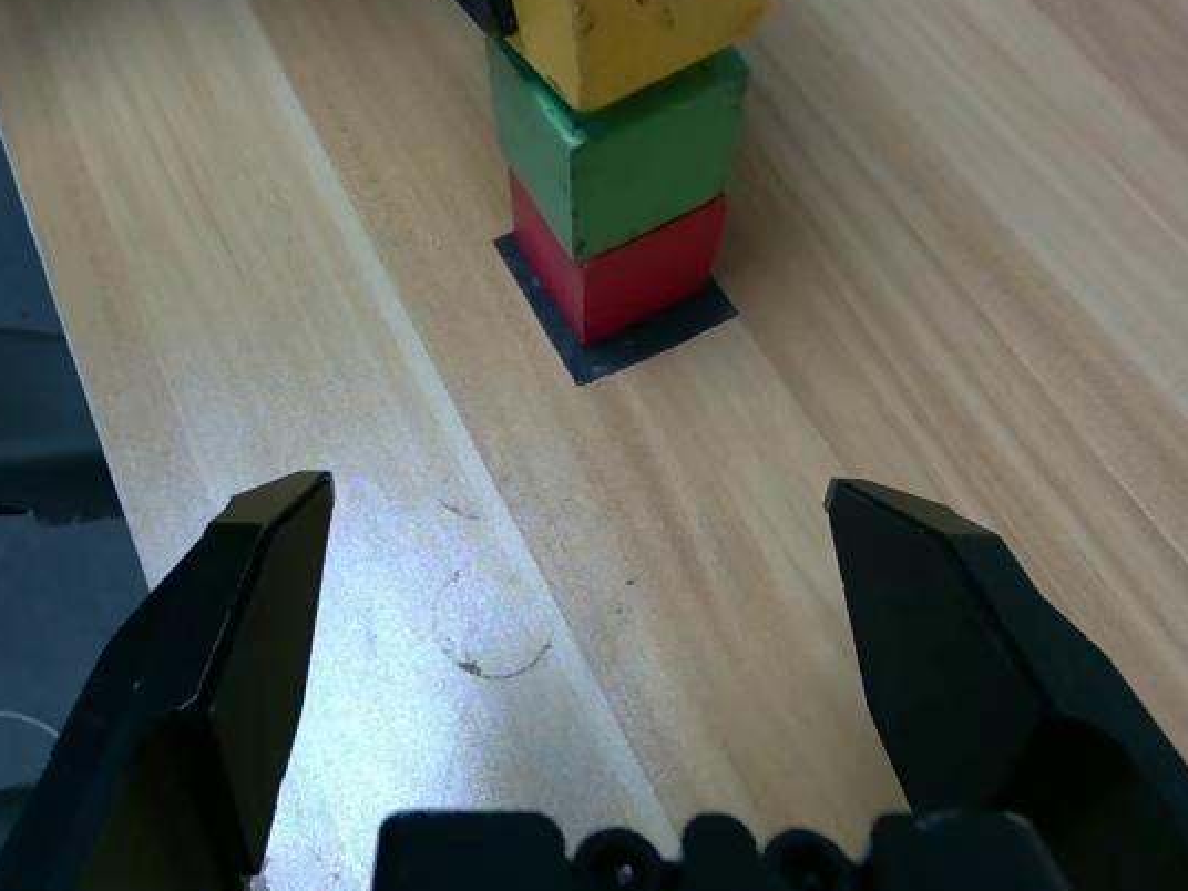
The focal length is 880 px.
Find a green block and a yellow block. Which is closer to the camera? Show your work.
Green block: at (610, 173), depth ≈ 18.3 cm
Yellow block: at (619, 9), depth ≈ 14.3 cm
Depths: 14.3 < 18.3
Closer: yellow block
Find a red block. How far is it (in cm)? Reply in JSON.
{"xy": [603, 295], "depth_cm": 22.2}
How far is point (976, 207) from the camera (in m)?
0.248
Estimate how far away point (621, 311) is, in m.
0.233
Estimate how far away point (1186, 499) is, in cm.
21.1
